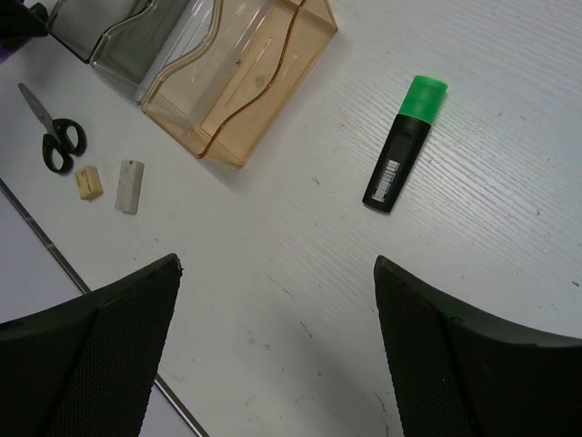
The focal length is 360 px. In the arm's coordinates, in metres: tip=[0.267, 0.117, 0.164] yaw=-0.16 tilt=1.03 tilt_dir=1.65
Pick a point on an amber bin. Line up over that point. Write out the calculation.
Amber bin: pixel (219, 96)
Going straight down, the gripper lands at: (350, 261)
Gap right in the image ≈ -0.127 m
Gap up in the image ≈ 0.158 m
Image right, in the arm's axes = (cos(yaw), sin(yaw)) = (cos(-0.16), sin(-0.16)) = (0.987, -0.159)
Image up, in the arm's axes = (-sin(yaw), cos(yaw)) = (0.159, 0.987)
Move = gap right × image right + gap up × image up = -0.127 × (0.987, -0.159) + 0.158 × (0.159, 0.987) = (-0.100, 0.176) m
Target = tip + move = (0.267, 0.117) + (-0.100, 0.176) = (0.167, 0.293) m
Length of the move = √((-0.100)² + 0.176²) = 0.202 m
Lined up already (within 0.02 m)? 0.202 ≥ 0.02, so no
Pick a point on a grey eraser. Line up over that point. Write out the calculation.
Grey eraser: pixel (132, 168)
Going straight down, the gripper lands at: (350, 261)
Gap right in the image ≈ -0.224 m
Gap up in the image ≈ 0.091 m
Image right, in the arm's axes = (cos(yaw), sin(yaw)) = (cos(-0.16), sin(-0.16)) = (0.987, -0.159)
Image up, in the arm's axes = (-sin(yaw), cos(yaw)) = (0.159, 0.987)
Move = gap right × image right + gap up × image up = -0.224 × (0.987, -0.159) + 0.091 × (0.159, 0.987) = (-0.207, 0.125) m
Target = tip + move = (0.267, 0.117) + (-0.207, 0.125) = (0.060, 0.242) m
Length of the move = √((-0.207)² + 0.125²) = 0.242 m
Lined up already (within 0.02 m)? 0.242 ≥ 0.02, so no
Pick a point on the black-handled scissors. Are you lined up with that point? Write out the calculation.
Black-handled scissors: pixel (57, 141)
Going straight down, the gripper lands at: (350, 261)
Gap right in the image ≈ -0.346 m
Gap up in the image ≈ 0.136 m
Image right, in the arm's axes = (cos(yaw), sin(yaw)) = (cos(-0.16), sin(-0.16)) = (0.987, -0.159)
Image up, in the arm's axes = (-sin(yaw), cos(yaw)) = (0.159, 0.987)
Move = gap right × image right + gap up × image up = -0.346 × (0.987, -0.159) + 0.136 × (0.159, 0.987) = (-0.320, 0.189) m
Target = tip + move = (0.267, 0.117) + (-0.320, 0.189) = (-0.053, 0.306) m
Length of the move = √((-0.320)² + 0.189²) = 0.372 m
Lined up (within 0.02 m)? 0.372 ≥ 0.02, so no
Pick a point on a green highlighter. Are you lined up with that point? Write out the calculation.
Green highlighter: pixel (425, 96)
Going straight down, the gripper lands at: (350, 261)
Gap right in the image ≈ 0.060 m
Gap up in the image ≈ 0.122 m
Image right, in the arm's axes = (cos(yaw), sin(yaw)) = (cos(-0.16), sin(-0.16)) = (0.987, -0.159)
Image up, in the arm's axes = (-sin(yaw), cos(yaw)) = (0.159, 0.987)
Move = gap right × image right + gap up × image up = 0.060 × (0.987, -0.159) + 0.122 × (0.159, 0.987) = (0.079, 0.111) m
Target = tip + move = (0.267, 0.117) + (0.079, 0.111) = (0.346, 0.228) m
Length of the move = √(0.079² + 0.111²) = 0.136 m
Lined up (within 0.02 m)? 0.136 ≥ 0.02, so no
